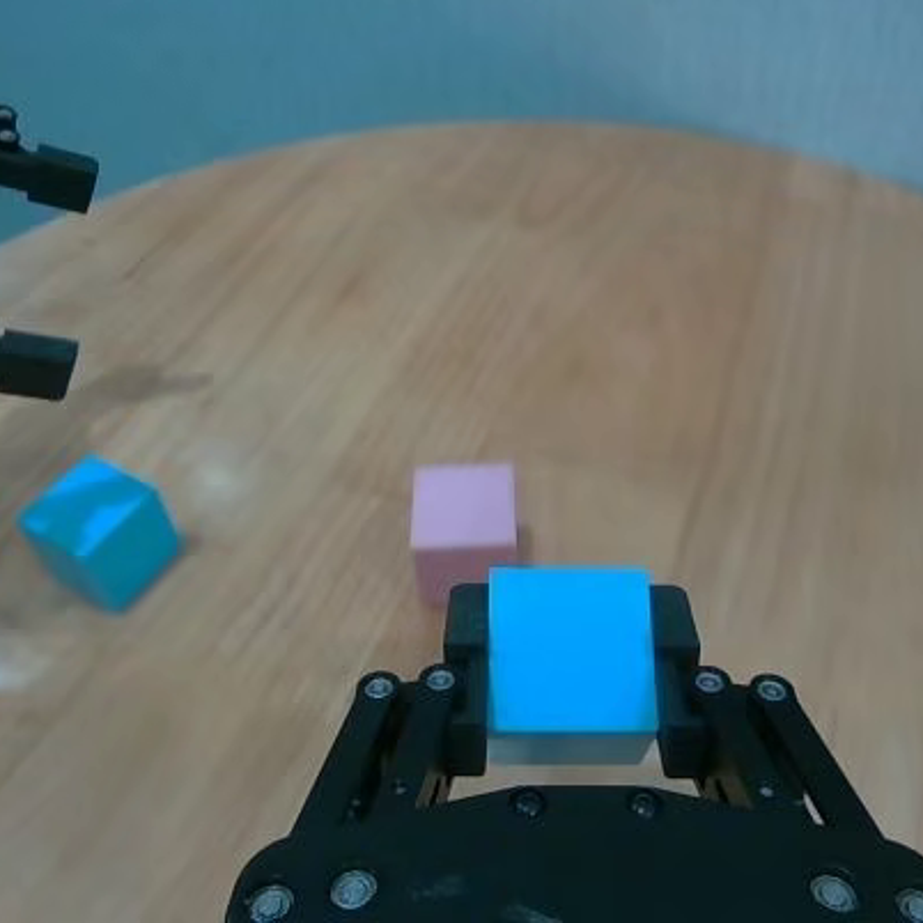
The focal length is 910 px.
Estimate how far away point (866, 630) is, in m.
0.262
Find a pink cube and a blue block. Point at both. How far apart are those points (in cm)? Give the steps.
Pink cube: pixel (464, 510), depth ≈ 26.3 cm
Blue block: pixel (102, 531), depth ≈ 26.3 cm
Offset in the image plane ≈ 10.6 cm
Depth offset = 26.3 - 26.3 = 0.0 cm
Total distance = √(offset in the image plane² + depth offset²) = √(10.6² + 0.0²) = 10.6 cm
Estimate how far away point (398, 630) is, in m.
0.270
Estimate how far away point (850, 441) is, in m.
0.317
